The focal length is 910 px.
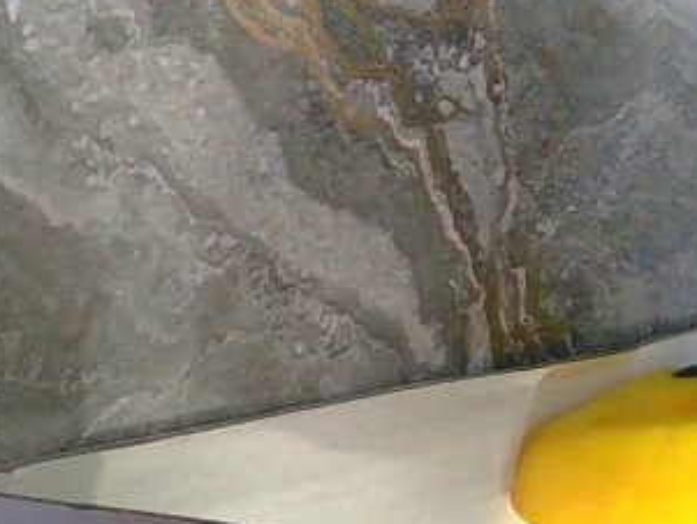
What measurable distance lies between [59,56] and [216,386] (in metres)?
0.05

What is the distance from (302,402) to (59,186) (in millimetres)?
48

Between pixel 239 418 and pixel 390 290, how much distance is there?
0.03 m

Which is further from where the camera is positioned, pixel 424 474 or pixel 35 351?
pixel 424 474

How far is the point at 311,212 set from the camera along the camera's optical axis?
121mm

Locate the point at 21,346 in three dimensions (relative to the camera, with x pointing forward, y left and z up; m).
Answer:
(0.099, 0.036, -0.009)

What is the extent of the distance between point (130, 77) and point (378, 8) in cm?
3.7

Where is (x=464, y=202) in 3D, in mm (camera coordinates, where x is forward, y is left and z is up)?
(140, -17, 9)

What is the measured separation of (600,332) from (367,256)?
6.2 cm

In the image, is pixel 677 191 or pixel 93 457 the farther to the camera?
pixel 677 191

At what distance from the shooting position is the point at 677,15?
16.5cm

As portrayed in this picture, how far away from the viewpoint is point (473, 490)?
154 millimetres

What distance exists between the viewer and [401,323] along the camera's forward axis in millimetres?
136

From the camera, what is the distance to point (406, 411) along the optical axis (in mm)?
140

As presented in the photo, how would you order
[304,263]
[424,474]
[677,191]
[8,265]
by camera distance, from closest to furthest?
[8,265], [304,263], [424,474], [677,191]

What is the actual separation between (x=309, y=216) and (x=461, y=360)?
0.04 m

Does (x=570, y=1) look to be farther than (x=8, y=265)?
Yes

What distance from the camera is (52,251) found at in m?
0.10

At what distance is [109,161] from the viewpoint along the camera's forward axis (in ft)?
0.33

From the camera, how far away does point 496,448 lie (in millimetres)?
155

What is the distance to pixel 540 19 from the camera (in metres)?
0.14

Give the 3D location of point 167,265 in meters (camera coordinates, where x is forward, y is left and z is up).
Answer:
(0.109, 0.022, 0.000)

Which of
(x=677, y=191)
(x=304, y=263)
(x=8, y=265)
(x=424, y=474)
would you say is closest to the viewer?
(x=8, y=265)
